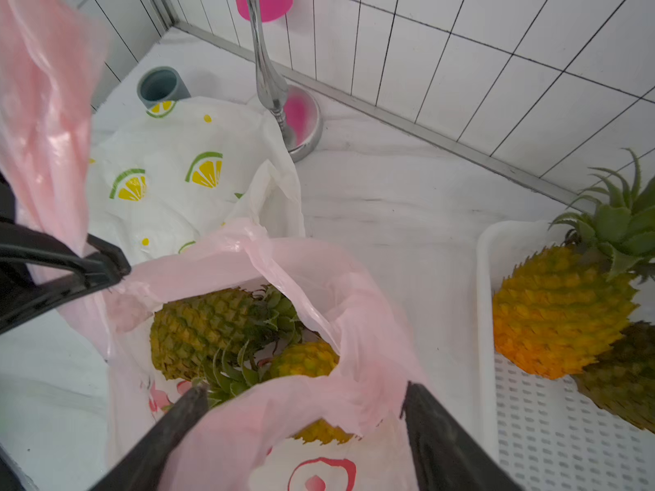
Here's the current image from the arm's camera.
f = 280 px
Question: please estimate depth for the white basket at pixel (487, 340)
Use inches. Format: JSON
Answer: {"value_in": 12.0}

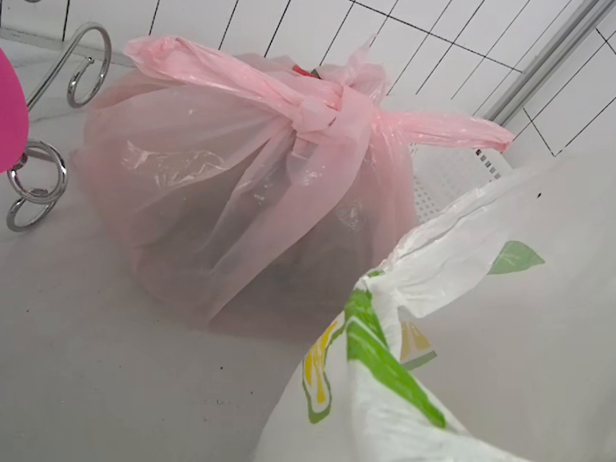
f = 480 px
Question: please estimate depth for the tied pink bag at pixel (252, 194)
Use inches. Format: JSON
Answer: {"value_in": 14.4}

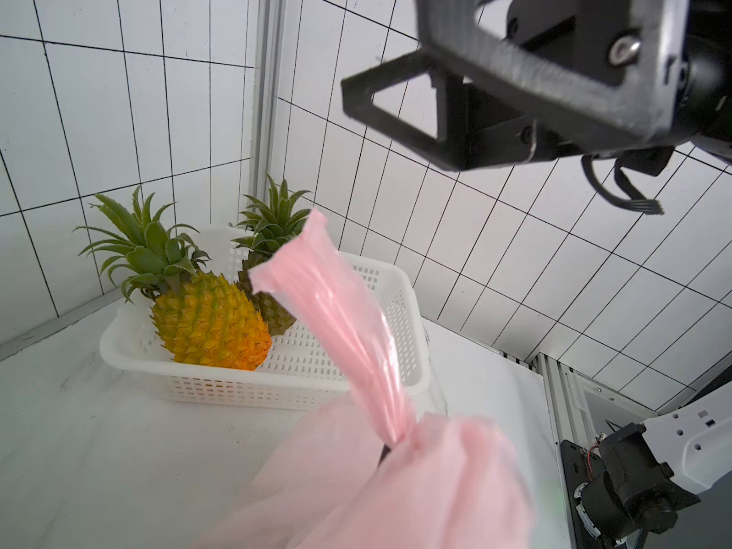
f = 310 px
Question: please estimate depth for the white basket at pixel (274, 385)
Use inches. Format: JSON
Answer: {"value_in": 13.1}

